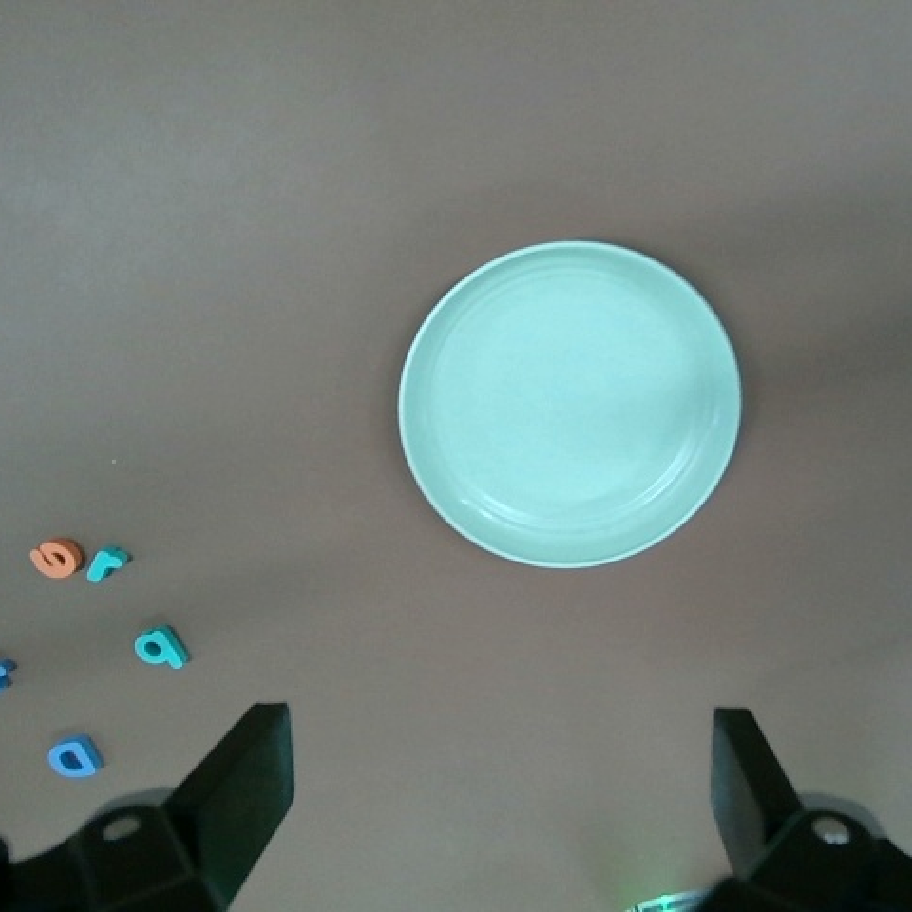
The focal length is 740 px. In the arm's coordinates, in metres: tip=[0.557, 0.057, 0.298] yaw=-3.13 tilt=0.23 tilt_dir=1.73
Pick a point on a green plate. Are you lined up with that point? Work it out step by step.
Green plate: pixel (570, 401)
Where the gripper would land: (516, 392)
Offset right in the picture ≈ 0.033 m
Offset up in the picture ≈ -0.007 m
Picture right, in the arm's axes = (cos(yaw), sin(yaw)) = (cos(-3.13), sin(-3.13)) = (-1.000, -0.012)
Picture up, in the arm's axes = (-sin(yaw), cos(yaw)) = (0.012, -1.000)
Move = offset right · picture right + offset up · picture up = 0.033 · (-1.000, -0.012) + (-0.007) · (0.012, -1.000) = (-0.033, 0.007) m
New position = tip + move = (0.557, 0.057) + (-0.033, 0.007) = (0.524, 0.064) m
Distance to move = √((-0.033)² + 0.007²) = 0.034 m
Lined up (within 0.02 m)? 0.034 ≥ 0.02, so no
